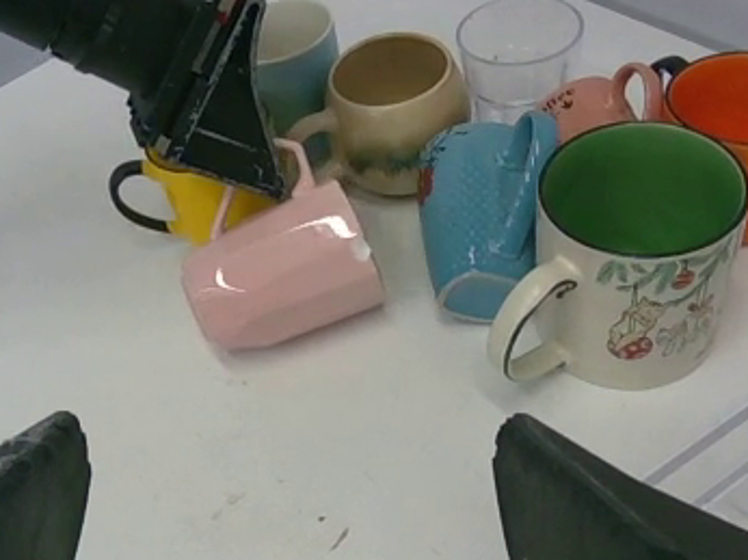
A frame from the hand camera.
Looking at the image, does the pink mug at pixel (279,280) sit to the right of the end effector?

no

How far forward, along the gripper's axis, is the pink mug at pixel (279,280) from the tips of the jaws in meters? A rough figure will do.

It's 0.26 metres.

